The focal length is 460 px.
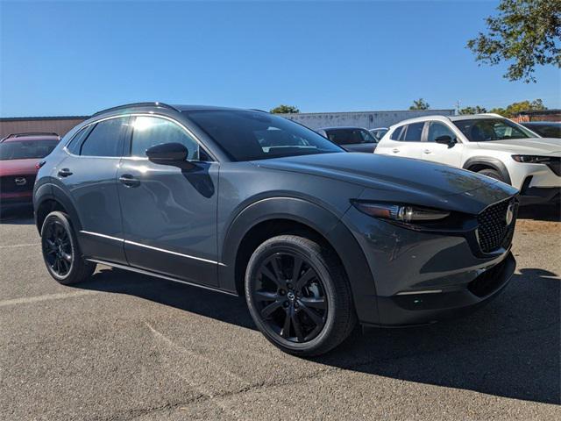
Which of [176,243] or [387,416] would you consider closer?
[387,416]

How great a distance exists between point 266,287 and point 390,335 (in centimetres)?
98

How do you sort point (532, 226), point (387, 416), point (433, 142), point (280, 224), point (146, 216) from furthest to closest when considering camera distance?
point (433, 142) > point (532, 226) > point (146, 216) > point (280, 224) > point (387, 416)

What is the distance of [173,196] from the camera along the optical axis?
3.52m

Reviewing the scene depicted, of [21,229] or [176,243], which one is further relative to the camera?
[21,229]

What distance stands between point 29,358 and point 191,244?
1336 millimetres

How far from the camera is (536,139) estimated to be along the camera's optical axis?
7.40 m

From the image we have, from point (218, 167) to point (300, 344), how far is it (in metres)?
1.35

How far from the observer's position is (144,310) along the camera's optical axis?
13.1ft

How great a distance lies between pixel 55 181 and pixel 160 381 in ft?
8.94

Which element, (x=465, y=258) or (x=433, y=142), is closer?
(x=465, y=258)

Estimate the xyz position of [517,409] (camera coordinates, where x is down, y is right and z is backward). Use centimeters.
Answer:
(103, 122, -240)

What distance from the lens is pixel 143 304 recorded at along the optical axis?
4.16 m

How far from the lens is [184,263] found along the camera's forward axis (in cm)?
350

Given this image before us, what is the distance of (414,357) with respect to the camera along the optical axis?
2.98 m

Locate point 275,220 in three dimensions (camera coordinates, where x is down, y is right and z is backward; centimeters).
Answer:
(7, -3, -306)

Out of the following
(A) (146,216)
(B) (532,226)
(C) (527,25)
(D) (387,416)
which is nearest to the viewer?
(D) (387,416)

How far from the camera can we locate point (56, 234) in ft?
15.6

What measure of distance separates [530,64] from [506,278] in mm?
13567

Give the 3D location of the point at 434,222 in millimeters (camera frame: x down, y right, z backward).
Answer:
(67, 872, -2631)

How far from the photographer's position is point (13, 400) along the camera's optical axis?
2.67 m

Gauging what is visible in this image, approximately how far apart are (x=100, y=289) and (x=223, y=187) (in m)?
2.18

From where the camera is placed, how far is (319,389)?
265cm
